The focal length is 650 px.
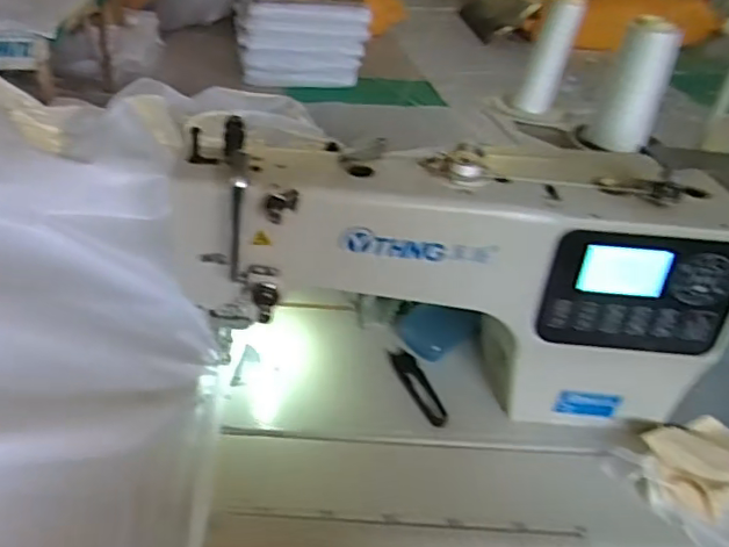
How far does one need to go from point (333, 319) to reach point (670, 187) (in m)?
0.352

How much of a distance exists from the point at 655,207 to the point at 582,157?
8.2 cm

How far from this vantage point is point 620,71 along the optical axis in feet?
2.990

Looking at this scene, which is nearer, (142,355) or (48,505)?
(48,505)

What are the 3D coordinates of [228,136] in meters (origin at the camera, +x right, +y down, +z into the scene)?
(-0.112, -0.112, 0.517)

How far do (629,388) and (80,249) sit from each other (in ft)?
1.807

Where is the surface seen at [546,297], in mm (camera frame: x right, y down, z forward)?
(144, 18, 559)

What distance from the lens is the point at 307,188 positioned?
0.499m

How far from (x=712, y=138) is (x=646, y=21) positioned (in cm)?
17.1

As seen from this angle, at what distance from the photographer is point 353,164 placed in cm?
54.2

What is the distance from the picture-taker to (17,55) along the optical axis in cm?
195.5

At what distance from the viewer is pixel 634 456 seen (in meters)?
0.618

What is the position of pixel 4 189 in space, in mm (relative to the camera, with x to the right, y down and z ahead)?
(-386, -89, 644)

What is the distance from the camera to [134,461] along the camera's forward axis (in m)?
0.527

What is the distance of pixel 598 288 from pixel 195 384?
14.13 inches

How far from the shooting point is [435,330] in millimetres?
709

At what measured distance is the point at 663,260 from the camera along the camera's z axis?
1.769 ft

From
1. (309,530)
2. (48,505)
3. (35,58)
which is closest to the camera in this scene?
(48,505)

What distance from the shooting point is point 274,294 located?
1.814ft

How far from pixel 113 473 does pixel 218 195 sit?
0.797ft

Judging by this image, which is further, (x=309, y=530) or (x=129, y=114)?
(x=129, y=114)

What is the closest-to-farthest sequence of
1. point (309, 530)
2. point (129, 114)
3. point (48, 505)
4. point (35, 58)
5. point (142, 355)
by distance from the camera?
1. point (48, 505)
2. point (309, 530)
3. point (142, 355)
4. point (129, 114)
5. point (35, 58)

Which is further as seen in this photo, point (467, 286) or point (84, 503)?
point (467, 286)
